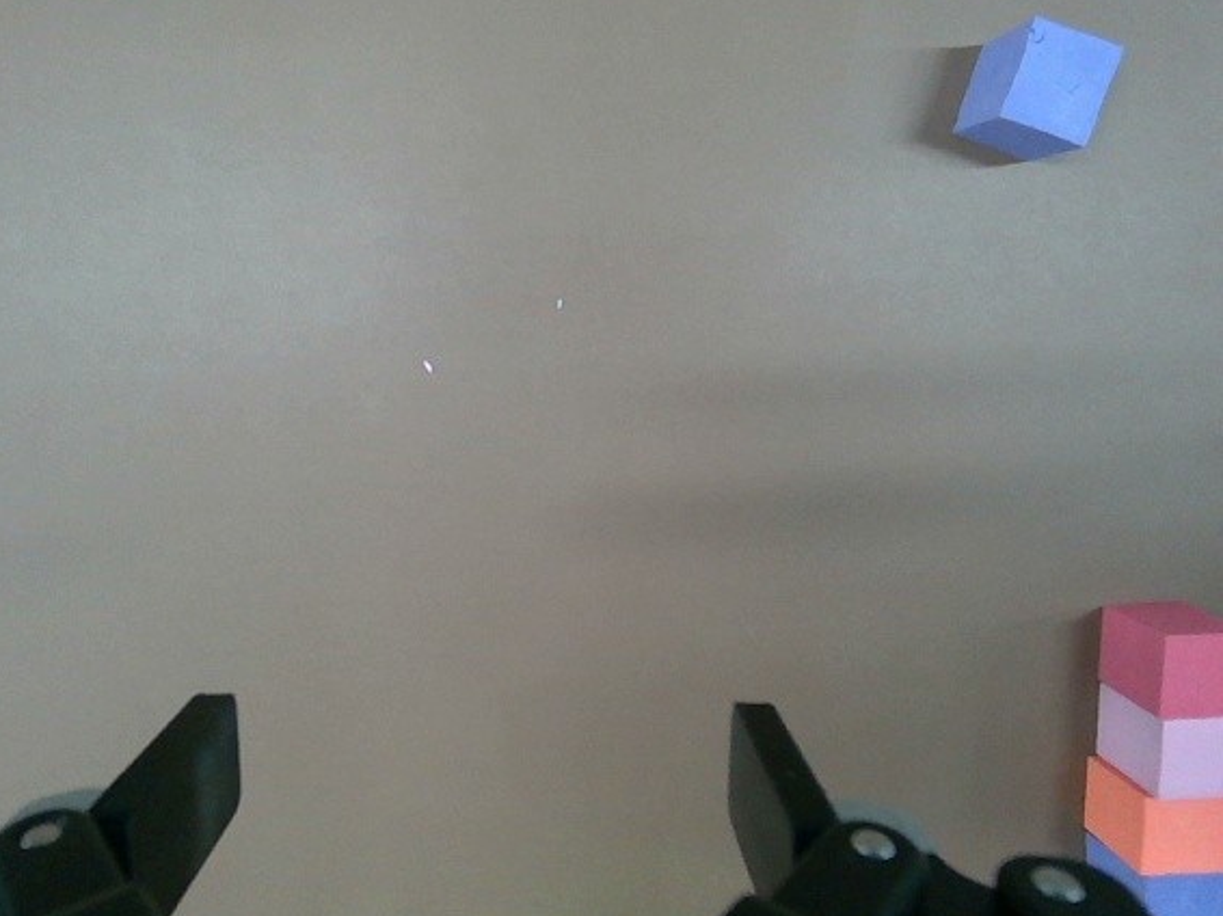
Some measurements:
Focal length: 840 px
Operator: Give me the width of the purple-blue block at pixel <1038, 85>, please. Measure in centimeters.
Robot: 8 cm.
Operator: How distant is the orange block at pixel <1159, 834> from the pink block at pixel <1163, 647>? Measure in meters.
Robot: 0.13 m.
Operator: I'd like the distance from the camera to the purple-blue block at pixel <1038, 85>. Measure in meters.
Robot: 0.51 m.
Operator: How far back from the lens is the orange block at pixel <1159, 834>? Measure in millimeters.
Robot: 573 mm.
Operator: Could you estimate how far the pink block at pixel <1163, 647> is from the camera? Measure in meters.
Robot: 0.56 m.
